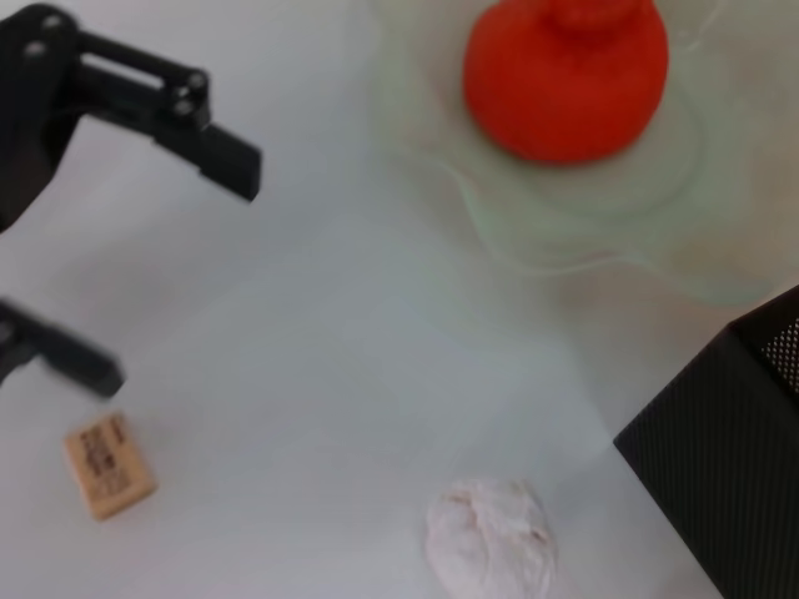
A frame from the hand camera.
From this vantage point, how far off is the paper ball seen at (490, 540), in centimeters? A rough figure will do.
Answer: About 27 centimeters.
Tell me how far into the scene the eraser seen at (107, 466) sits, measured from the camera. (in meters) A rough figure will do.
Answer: Maybe 0.27 meters.
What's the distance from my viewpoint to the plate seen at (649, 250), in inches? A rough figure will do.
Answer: I'd say 13 inches.
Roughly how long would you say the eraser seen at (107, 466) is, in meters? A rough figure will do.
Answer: Looks like 0.03 meters.
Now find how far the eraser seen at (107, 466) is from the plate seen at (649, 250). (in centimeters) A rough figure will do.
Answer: Around 23 centimeters, point to point.
